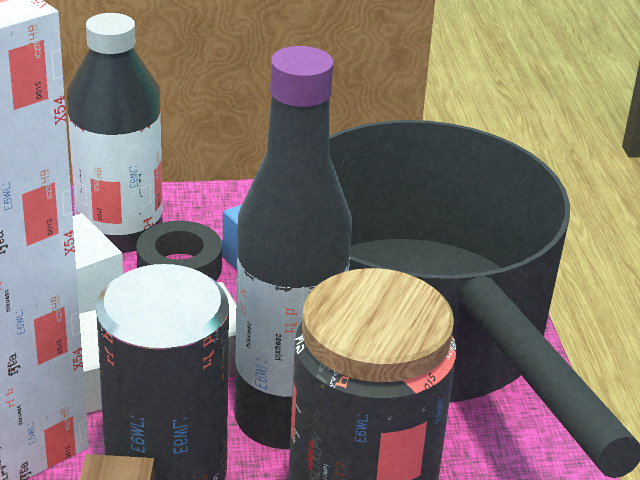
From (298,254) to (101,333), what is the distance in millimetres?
106

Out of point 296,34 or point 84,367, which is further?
point 296,34

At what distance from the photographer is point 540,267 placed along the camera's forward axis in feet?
2.570

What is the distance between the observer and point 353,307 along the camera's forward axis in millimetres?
653

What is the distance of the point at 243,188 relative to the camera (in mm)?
989

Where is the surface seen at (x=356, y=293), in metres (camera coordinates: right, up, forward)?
(0.018, -0.026, 0.662)

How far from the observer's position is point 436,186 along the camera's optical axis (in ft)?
3.003

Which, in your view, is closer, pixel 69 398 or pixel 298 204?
pixel 298 204

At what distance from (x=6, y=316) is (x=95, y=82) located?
0.729ft

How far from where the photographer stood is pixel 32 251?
67.0cm

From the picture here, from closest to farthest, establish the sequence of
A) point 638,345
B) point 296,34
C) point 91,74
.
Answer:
point 91,74, point 296,34, point 638,345

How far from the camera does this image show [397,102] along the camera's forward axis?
1.275 m

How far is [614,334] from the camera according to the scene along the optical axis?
7.223 ft

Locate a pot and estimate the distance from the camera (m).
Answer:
(468, 227), 0.923 m

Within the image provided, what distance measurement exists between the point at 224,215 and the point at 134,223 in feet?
0.201

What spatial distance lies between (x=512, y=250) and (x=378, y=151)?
11.0 centimetres

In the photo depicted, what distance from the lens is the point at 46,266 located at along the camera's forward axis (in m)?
0.681

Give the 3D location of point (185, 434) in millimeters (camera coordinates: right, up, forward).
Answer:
(-68, -99, 697)
